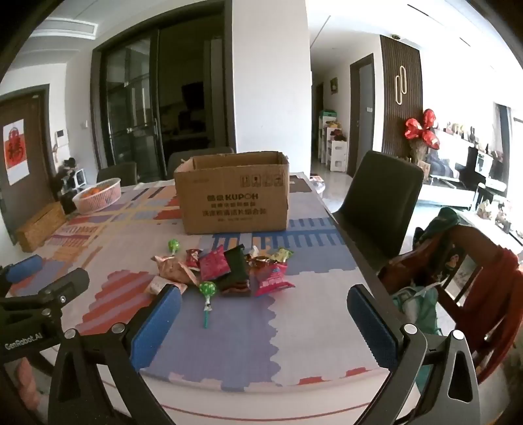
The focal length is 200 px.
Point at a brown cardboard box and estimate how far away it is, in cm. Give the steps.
Pixel: (226, 192)
Edges: (177, 195), (289, 190)
Size in the image = sqrt((289 - 177)^2 + (195 - 190)^2) = 112 px
Physical size ≈ 23.0 cm
Distance = focal length * physical size / size in the image = 200 * 23.0 / 112 = 41.1 cm
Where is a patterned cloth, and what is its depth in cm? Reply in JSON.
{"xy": [278, 341], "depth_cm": 22.2}
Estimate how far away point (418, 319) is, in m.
0.36
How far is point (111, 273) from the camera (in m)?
0.32
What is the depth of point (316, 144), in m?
4.20
